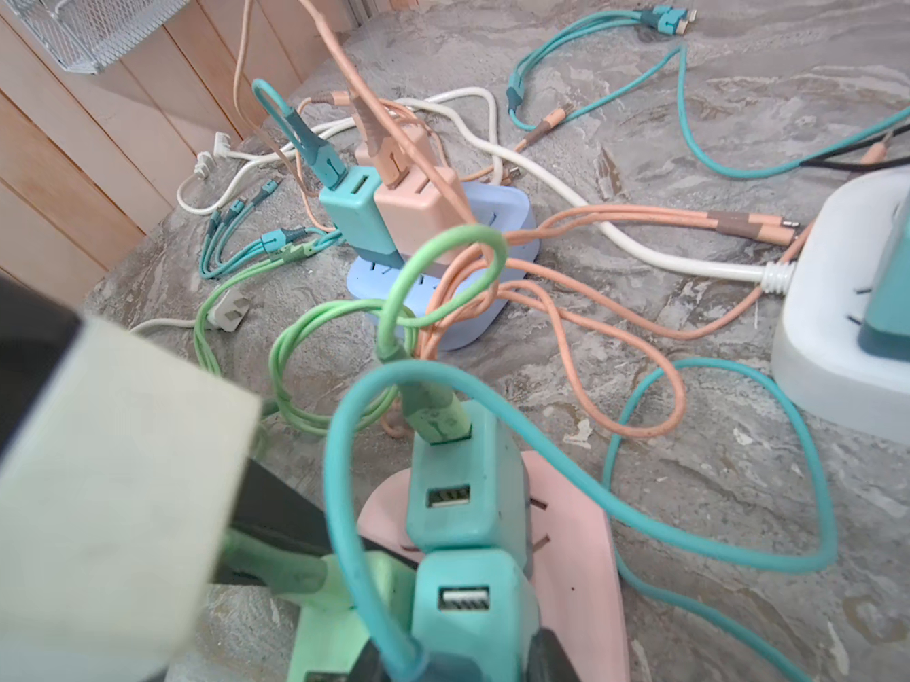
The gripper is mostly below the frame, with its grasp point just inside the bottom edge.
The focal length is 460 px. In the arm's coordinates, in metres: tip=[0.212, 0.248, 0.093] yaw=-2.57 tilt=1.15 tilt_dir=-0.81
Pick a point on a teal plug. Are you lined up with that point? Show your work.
Teal plug: pixel (476, 604)
Where the gripper would land if lowered vertically: (441, 657)
Error right in the image ≈ 0.006 m
Error up in the image ≈ 0.011 m
Image right, in the arm's axes = (cos(yaw), sin(yaw)) = (cos(-2.57), sin(-2.57)) = (-0.841, -0.541)
Image up, in the arm's axes = (-sin(yaw), cos(yaw)) = (0.541, -0.841)
Move = error right × image right + error up × image up = 0.006 × (-0.841, -0.541) + 0.011 × (0.541, -0.841) = (0.001, -0.012) m
Goal = tip + move = (0.212, 0.248) + (0.001, -0.012) = (0.213, 0.236) m
Distance to move = √(0.001² + (-0.012)²) = 0.012 m
Lined up (within 0.02 m)? 0.012 < 0.02, so yes
